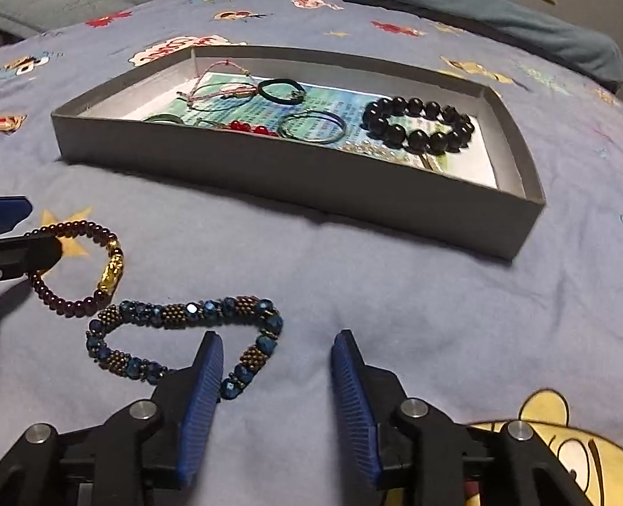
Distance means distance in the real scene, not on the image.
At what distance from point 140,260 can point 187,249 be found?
2.1 centimetres

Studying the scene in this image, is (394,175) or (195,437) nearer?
(195,437)

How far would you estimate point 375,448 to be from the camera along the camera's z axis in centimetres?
7.0

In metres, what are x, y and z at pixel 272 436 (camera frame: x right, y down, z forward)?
(-0.011, 0.056, 0.098)

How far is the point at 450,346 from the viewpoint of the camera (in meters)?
0.118

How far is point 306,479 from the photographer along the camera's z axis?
0.294 ft

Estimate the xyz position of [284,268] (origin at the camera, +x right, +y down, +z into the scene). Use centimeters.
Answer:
(-1.1, 0.6, 14.2)

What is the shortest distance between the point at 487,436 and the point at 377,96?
28.6 centimetres

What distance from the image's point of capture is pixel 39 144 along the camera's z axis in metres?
0.215

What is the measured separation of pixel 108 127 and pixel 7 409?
156mm

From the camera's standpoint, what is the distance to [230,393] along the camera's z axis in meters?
0.106

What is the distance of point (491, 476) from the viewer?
64 mm

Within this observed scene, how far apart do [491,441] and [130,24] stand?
0.808 metres

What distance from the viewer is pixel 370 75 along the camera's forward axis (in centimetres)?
28.9

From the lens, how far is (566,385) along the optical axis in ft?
0.345

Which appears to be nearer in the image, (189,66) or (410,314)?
(410,314)

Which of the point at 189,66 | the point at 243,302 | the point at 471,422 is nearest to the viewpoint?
the point at 471,422

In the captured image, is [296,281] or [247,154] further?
[247,154]

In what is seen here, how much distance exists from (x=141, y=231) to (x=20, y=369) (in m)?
0.084

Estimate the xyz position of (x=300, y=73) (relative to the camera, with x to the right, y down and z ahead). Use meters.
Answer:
(-0.007, -0.167, 0.305)

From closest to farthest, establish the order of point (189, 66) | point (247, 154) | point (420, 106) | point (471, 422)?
1. point (471, 422)
2. point (247, 154)
3. point (420, 106)
4. point (189, 66)

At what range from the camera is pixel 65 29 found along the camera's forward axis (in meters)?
0.513

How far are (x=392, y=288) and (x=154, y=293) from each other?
0.093 meters
